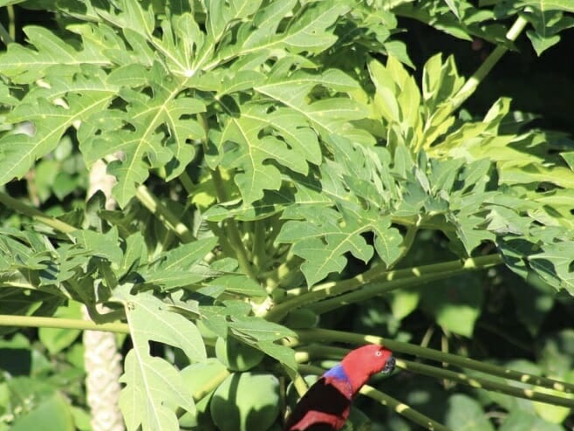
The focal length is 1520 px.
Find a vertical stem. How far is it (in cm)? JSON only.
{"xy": [233, 229], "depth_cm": 284.2}
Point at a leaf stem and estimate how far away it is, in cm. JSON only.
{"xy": [375, 285], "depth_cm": 286.1}
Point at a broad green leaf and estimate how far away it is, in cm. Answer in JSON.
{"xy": [153, 372], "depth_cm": 244.6}
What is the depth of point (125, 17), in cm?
274.0
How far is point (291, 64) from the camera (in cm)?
270.4
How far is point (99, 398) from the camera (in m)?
3.402
